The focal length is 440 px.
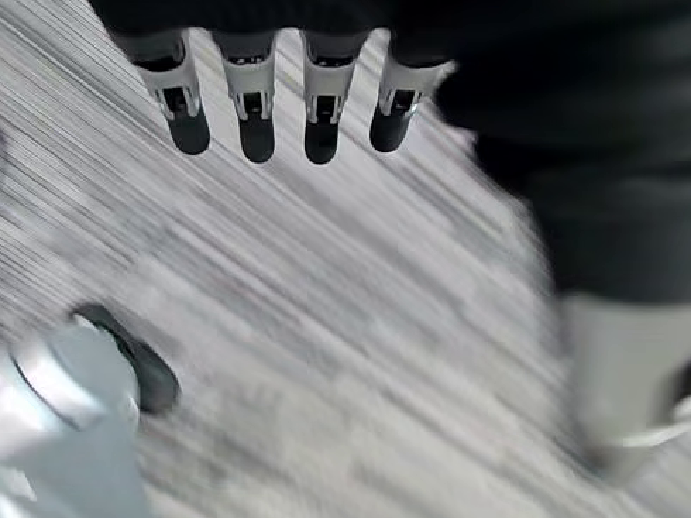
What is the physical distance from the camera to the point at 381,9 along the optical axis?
0.210ft

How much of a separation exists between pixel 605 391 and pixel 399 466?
0.607 metres

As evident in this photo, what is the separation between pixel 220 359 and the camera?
0.597m

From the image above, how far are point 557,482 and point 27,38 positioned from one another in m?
0.995

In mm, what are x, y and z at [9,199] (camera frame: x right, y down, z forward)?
(-409, -72, 514)

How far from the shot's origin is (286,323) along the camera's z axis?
2.040 ft

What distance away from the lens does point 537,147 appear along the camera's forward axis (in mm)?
80

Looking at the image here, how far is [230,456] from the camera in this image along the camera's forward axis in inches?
23.70

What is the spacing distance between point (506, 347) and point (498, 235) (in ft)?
0.594

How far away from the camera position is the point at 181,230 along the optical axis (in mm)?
577

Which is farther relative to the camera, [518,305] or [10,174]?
[518,305]

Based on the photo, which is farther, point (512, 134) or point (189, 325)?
point (189, 325)

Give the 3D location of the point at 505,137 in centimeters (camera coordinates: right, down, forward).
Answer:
(2.9, -2.2, 8.3)

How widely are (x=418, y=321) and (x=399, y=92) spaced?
562mm

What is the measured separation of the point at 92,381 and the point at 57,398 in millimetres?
25

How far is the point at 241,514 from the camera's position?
1.992ft

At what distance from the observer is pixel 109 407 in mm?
302

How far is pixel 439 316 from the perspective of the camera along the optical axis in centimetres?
69.5

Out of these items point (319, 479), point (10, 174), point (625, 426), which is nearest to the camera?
point (625, 426)

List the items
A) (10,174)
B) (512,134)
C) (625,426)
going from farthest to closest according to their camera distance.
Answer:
(10,174), (625,426), (512,134)

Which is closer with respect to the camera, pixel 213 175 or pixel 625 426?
pixel 625 426

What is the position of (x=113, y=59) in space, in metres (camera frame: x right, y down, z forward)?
(-0.296, -0.254, 0.545)

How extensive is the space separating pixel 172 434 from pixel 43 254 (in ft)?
0.932
